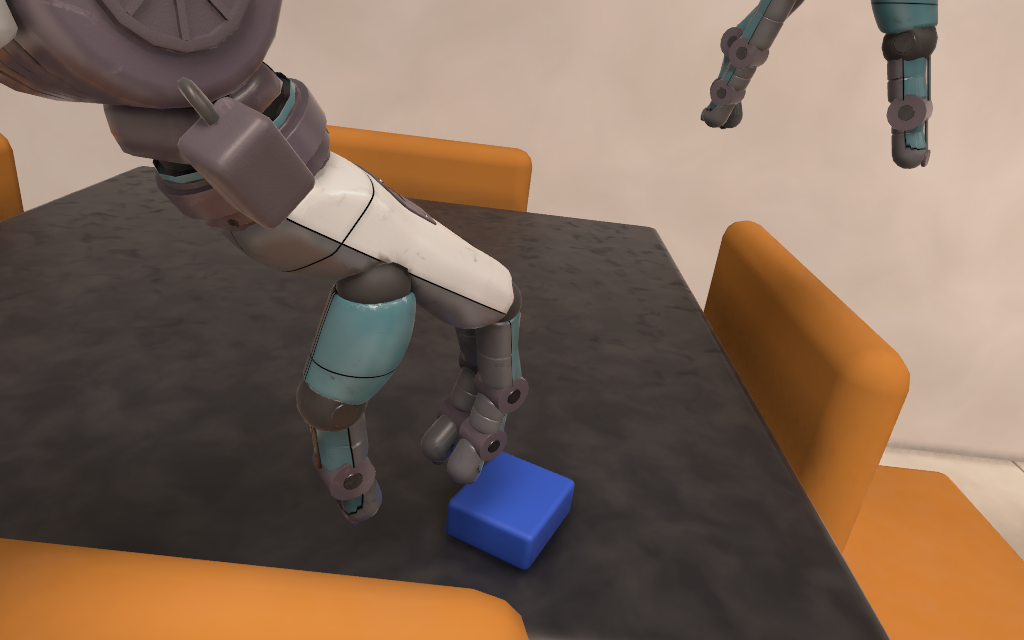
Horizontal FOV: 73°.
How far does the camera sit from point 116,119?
23.9 centimetres

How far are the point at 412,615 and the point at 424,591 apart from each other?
1.5 cm

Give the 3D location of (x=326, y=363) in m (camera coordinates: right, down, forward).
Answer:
(-0.077, 0.018, 0.284)

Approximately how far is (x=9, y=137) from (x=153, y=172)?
0.984 metres

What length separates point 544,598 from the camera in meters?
0.402

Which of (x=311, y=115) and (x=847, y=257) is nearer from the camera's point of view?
(x=311, y=115)

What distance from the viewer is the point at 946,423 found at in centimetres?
204.5

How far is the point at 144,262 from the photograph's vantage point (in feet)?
2.570

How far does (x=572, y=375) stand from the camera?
25.82 inches

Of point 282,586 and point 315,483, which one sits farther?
point 315,483

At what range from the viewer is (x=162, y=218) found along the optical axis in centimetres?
92.6

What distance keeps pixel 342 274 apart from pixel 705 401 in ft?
1.489

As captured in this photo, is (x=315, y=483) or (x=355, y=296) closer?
(x=355, y=296)

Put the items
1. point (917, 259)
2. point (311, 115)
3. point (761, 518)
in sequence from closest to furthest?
1. point (311, 115)
2. point (761, 518)
3. point (917, 259)

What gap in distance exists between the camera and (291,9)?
5.341 feet

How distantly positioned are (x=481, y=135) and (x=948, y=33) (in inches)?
44.40

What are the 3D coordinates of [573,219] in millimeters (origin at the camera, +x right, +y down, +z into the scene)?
(104, -170, 1162)

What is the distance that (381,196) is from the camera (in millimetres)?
270

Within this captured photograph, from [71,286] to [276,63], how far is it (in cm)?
114.6

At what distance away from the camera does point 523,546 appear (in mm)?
410

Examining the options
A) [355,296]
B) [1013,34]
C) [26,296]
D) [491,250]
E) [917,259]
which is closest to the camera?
[355,296]

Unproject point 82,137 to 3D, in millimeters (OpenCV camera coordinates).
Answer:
(-1103, -469, 1764)

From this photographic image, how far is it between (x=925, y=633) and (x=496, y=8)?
57.59 inches
